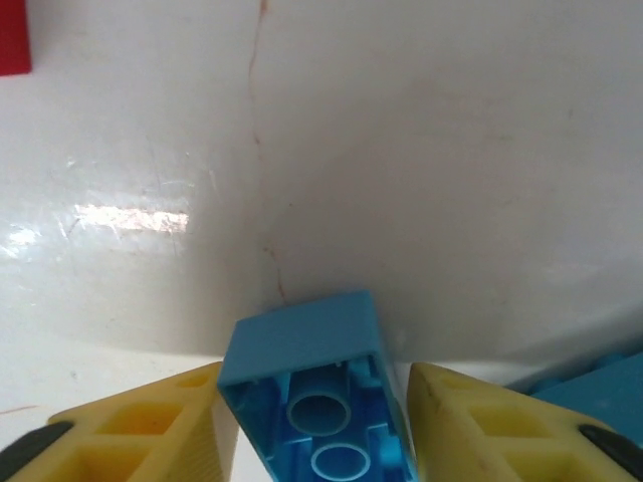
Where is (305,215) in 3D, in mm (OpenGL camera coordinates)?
(-3, 5, -83)

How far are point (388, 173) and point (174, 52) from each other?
0.148 ft

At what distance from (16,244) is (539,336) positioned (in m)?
0.125

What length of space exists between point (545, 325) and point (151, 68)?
0.102m

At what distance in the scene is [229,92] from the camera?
7.3 centimetres

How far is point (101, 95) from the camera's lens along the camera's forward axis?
73 millimetres

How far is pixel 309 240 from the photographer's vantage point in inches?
3.38

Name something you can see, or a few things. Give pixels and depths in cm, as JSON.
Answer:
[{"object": "blue brick", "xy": [306, 350], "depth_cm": 7.3}]

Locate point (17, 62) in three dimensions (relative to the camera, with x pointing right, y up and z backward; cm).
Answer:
(-5.3, 3.1, -6.8)

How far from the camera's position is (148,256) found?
89mm

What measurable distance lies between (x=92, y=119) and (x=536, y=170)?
87 mm

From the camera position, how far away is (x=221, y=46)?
6.9cm

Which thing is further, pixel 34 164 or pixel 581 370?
pixel 581 370

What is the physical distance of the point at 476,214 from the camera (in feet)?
0.270

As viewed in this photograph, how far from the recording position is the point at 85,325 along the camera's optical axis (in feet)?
0.322

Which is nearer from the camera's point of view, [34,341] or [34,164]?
[34,164]

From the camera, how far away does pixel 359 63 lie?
70 millimetres
